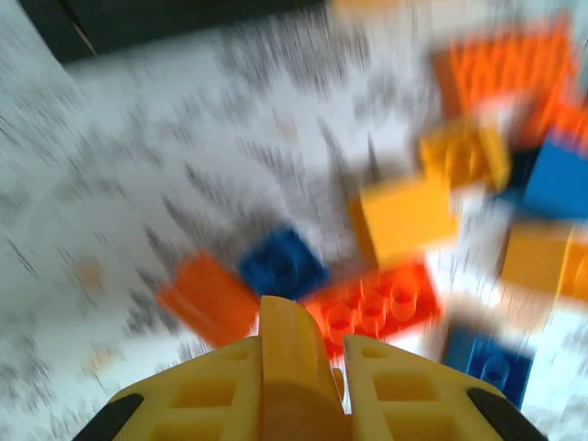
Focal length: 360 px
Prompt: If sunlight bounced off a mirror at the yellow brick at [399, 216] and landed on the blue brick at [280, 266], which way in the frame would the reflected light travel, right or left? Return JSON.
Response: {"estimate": "left"}

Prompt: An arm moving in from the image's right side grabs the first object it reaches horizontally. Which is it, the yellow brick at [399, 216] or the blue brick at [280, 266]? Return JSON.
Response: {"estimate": "the yellow brick"}

